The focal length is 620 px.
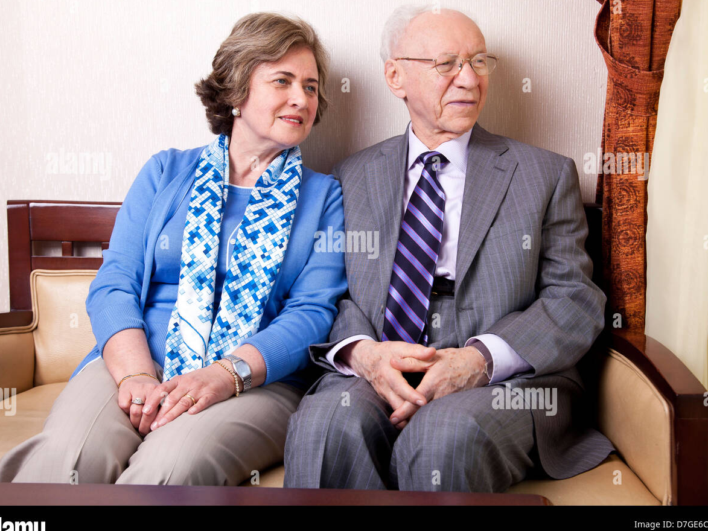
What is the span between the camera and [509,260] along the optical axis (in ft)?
4.88

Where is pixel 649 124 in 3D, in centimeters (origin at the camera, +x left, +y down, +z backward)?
(-75, -36, -158)

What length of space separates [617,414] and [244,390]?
0.84 m

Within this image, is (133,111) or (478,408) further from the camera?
(133,111)

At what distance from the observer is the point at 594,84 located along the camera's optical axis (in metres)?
1.89

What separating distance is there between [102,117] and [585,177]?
1.52m

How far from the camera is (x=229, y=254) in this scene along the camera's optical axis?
1.59 meters

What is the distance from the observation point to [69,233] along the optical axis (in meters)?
1.89

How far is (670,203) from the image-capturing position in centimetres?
144

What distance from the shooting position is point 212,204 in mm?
1568

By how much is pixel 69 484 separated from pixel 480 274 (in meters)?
0.99

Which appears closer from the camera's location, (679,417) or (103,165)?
(679,417)

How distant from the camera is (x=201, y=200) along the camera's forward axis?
5.17 feet

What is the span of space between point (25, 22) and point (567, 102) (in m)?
1.71

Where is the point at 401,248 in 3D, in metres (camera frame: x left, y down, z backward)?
(-0.12, -0.04, -1.58)

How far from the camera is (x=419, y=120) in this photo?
1.67 m

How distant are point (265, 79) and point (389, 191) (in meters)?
0.44

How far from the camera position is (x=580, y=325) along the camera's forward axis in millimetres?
1430

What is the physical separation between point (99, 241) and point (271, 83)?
29.8 inches

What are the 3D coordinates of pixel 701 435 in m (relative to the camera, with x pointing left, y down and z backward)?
(-0.64, 0.31, -1.14)
